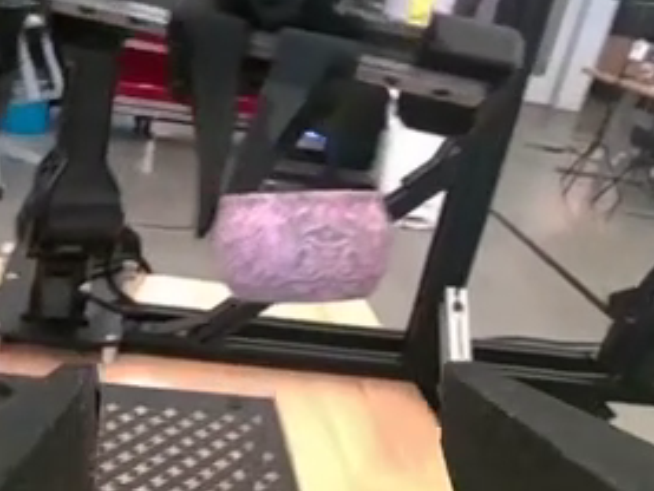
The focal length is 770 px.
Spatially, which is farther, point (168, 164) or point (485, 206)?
point (168, 164)

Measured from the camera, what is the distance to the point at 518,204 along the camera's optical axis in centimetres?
512.6

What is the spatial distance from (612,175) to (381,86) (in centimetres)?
559.2

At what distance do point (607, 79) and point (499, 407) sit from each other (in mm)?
5973

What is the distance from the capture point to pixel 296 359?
2.516ft

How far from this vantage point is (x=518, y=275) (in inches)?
155.76

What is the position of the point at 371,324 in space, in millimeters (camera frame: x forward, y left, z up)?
(882, -47, -90)

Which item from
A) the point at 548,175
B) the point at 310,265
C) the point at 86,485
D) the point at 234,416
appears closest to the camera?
the point at 86,485

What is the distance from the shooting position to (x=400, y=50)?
293 mm

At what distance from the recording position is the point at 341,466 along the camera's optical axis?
63.8 cm

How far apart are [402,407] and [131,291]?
0.318 metres

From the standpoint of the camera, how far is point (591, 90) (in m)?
5.710

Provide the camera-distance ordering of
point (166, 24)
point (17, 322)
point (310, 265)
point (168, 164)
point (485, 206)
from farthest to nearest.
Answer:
point (168, 164) → point (485, 206) → point (17, 322) → point (166, 24) → point (310, 265)

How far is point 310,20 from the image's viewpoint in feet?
0.930

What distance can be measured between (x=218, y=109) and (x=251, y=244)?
0.192 ft

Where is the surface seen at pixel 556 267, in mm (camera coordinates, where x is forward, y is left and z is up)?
(4167, -1157, -120)

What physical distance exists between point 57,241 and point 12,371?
121 millimetres

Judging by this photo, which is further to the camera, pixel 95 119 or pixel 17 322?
pixel 17 322

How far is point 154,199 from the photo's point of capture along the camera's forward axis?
383.0cm

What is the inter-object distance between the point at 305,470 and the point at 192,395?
224 millimetres

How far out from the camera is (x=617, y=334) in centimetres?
87.2

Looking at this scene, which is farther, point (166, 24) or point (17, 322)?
point (17, 322)

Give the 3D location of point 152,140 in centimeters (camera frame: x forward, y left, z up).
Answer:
(477.8, 111.7, 66.8)
